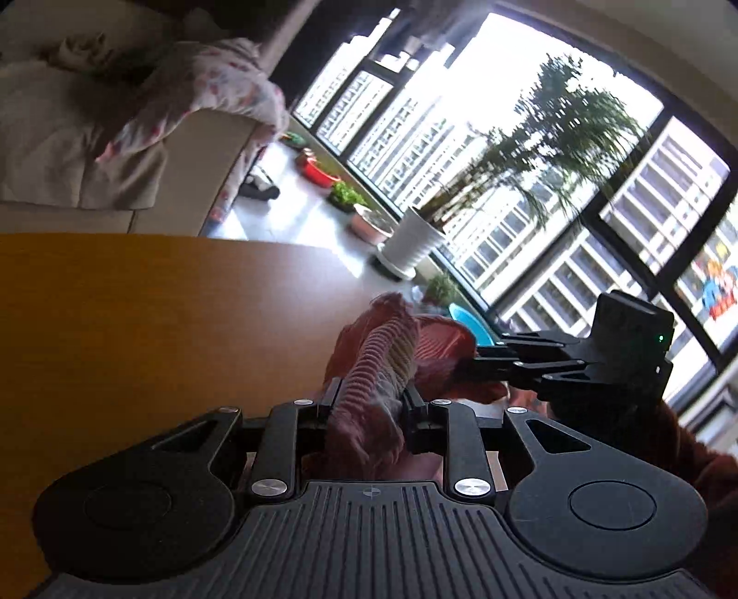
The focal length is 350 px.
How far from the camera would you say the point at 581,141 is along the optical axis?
5.327 ft

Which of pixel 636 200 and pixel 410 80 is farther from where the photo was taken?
pixel 410 80

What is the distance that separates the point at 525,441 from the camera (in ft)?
0.242

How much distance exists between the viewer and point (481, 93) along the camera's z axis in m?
2.047

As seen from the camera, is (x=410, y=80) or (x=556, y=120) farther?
(x=410, y=80)

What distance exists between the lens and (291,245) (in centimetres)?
53.9

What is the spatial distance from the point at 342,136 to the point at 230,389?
336.6 centimetres

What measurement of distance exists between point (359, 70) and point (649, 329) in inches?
144.30

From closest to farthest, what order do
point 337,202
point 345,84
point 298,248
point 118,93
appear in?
1. point 298,248
2. point 118,93
3. point 337,202
4. point 345,84

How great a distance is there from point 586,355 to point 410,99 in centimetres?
293.8

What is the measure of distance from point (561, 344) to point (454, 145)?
2.444 metres

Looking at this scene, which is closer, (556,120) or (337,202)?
(556,120)

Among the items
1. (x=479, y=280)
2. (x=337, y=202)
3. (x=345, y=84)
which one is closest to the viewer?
(x=479, y=280)

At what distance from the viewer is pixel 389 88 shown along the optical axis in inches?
107.26

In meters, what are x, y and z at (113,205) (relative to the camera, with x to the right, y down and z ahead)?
(-0.636, -0.248, 0.661)

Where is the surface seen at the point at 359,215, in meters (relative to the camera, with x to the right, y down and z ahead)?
(-0.080, -0.629, 2.382)

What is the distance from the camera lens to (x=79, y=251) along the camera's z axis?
251mm

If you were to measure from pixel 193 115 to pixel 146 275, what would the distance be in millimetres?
563

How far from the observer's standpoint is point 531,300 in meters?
2.129

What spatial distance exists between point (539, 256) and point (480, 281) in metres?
0.455

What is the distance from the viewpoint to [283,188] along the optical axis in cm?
222.8

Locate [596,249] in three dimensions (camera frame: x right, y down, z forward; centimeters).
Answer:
(141.1, -35.2, 182.8)

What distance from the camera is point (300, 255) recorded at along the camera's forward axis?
0.536 meters
